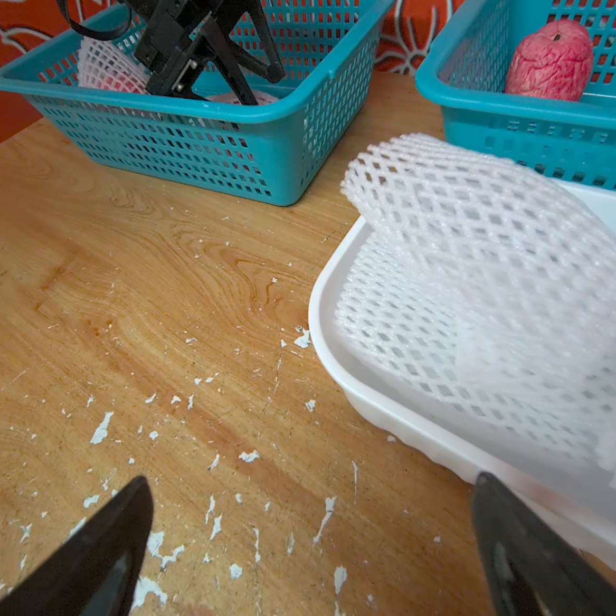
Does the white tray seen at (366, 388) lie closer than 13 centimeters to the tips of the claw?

Yes

